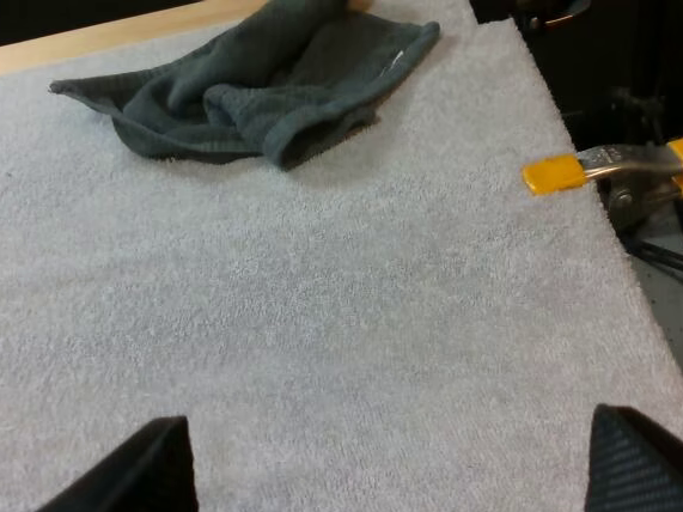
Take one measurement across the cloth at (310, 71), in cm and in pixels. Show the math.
Real size ≈ 24.8 cm
Endpoints: (125, 142), (437, 24)
Apparent size = √((437 − 125)² + (142 − 24)²) = 334 px
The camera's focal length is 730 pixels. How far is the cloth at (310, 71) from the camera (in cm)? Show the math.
Distance = focal length × real size / apparent size = 730 × 24.8 / 334 = 54.2 cm
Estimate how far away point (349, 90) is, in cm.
52.8
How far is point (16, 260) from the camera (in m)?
0.483
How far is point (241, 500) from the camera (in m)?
0.358
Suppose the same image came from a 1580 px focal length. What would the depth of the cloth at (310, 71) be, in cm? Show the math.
Distance = focal length × real size / apparent size = 1580 × 24.8 / 334 = 117.3 cm
